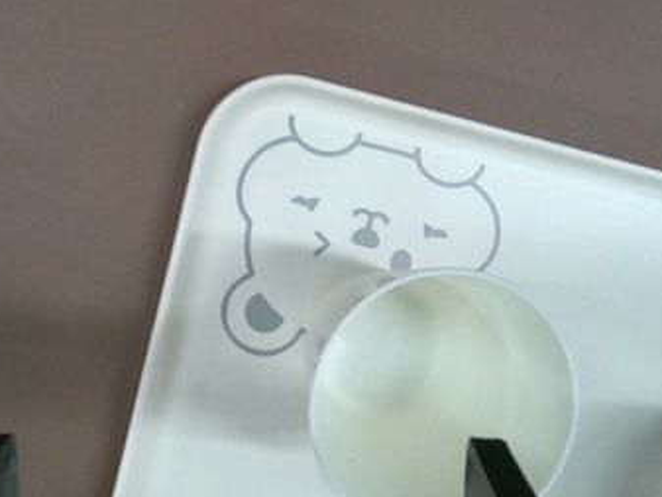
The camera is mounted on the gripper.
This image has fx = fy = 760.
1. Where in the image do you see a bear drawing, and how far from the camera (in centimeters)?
(368, 219), 28.9 cm
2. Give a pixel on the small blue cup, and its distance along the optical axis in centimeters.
I don't see a small blue cup.
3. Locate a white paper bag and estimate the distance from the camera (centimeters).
I can't tell, because I don't see any white paper bag.
